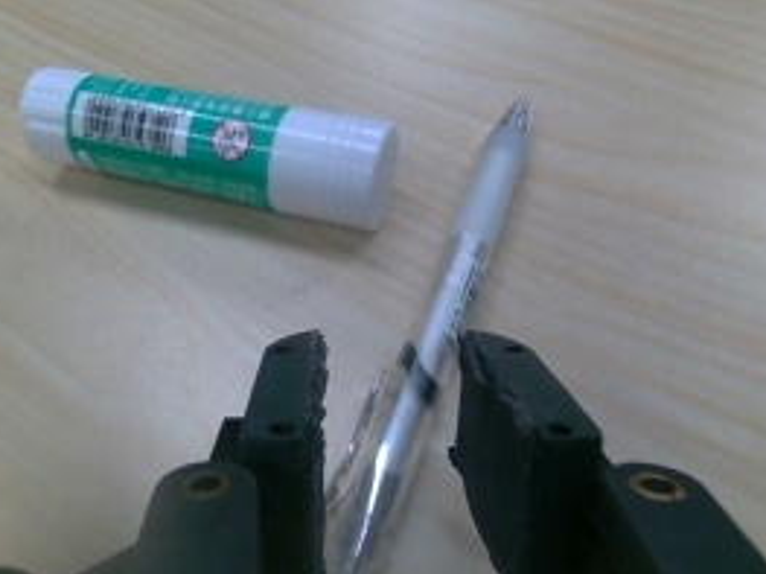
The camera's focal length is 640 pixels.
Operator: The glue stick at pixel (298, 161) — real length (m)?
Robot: 0.097 m.
